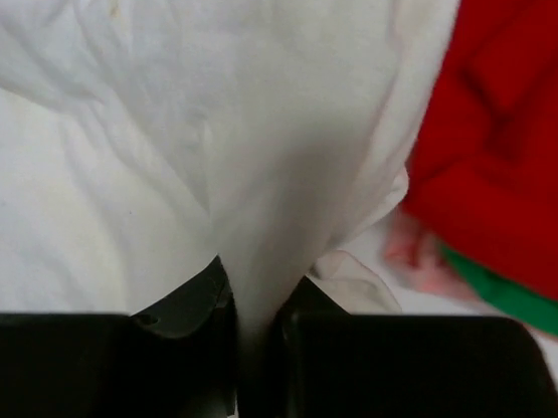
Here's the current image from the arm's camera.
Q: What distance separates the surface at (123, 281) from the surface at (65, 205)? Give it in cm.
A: 6.0 centimetres or so.
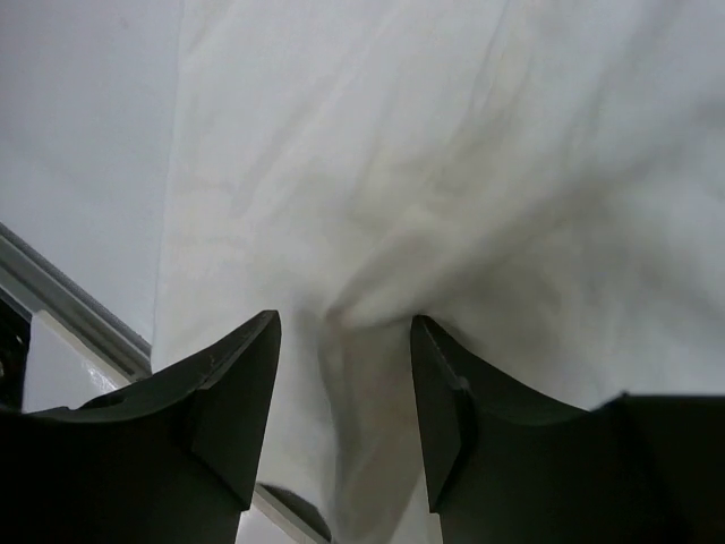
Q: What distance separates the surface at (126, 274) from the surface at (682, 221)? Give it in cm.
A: 22.3 centimetres or so.
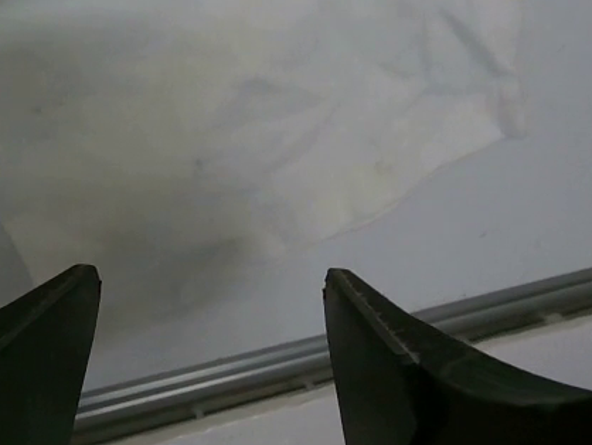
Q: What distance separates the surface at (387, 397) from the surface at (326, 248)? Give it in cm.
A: 12.7 centimetres or so.
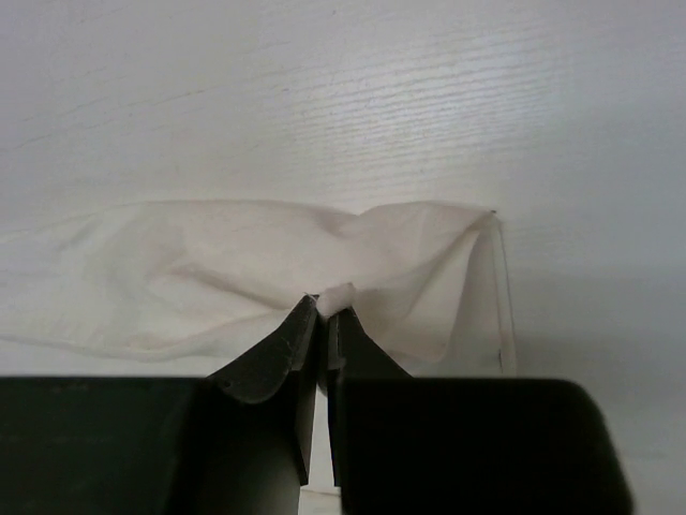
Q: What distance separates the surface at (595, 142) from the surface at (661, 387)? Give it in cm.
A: 10.8 centimetres or so.
